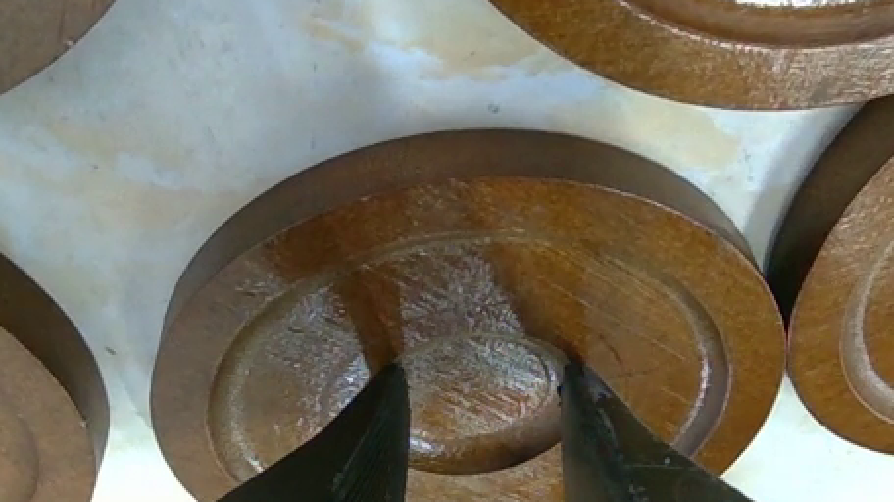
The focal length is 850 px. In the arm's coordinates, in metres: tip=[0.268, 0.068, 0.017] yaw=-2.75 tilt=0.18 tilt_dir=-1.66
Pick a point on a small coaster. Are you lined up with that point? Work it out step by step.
Small coaster: at (463, 228)
Going straight down, the gripper lands at: (484, 386)
Gap right in the image ≈ -0.003 m
Gap up in the image ≈ 0.037 m
Image right, in the arm's axes = (cos(yaw), sin(yaw)) = (cos(-2.75), sin(-2.75)) = (-0.924, -0.382)
Image up, in the arm's axes = (-sin(yaw), cos(yaw)) = (0.382, -0.924)
Move = gap right × image right + gap up × image up = -0.003 × (-0.924, -0.382) + 0.037 × (0.382, -0.924) = (0.017, -0.033) m
New position = tip + move = (0.268, 0.068) + (0.017, -0.033) = (0.285, 0.035) m
Distance to move = √(0.017² + (-0.033)²) = 0.037 m
Lined up (within 0.02 m)? 0.037 ≥ 0.02, so no
